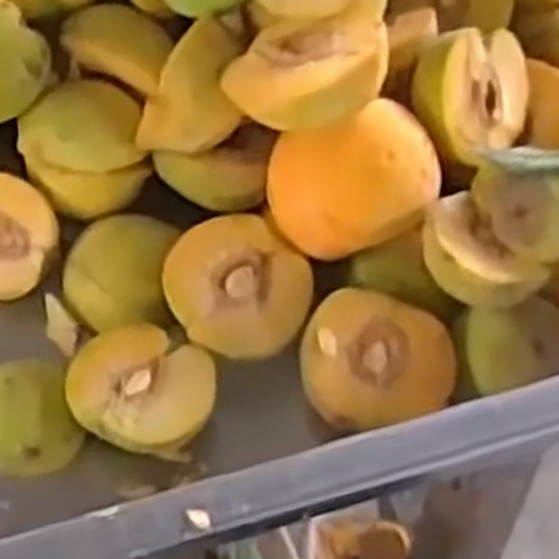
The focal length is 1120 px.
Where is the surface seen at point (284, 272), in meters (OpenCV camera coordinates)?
(0.002, -0.003, 0.509)

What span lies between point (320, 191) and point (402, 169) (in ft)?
0.116

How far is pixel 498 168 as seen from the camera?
489 mm

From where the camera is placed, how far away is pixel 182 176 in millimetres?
531

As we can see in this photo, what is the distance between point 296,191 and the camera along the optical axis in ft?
1.634

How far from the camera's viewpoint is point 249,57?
49.2 cm

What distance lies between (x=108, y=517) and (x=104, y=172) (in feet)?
0.577

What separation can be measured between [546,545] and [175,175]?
0.524m

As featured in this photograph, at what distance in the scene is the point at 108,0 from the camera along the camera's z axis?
0.544 metres

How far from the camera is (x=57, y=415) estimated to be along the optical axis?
471 millimetres

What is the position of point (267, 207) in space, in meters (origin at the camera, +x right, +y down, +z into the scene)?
(-0.006, -0.034, 0.527)

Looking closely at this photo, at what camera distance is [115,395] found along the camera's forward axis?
0.471 metres

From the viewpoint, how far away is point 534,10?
0.573m

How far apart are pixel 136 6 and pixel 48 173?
88 millimetres

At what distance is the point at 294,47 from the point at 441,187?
3.57 inches

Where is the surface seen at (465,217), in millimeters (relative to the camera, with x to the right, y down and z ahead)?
(78, -26, 493)

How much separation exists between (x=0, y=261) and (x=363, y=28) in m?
0.200

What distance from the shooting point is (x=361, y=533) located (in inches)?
29.60
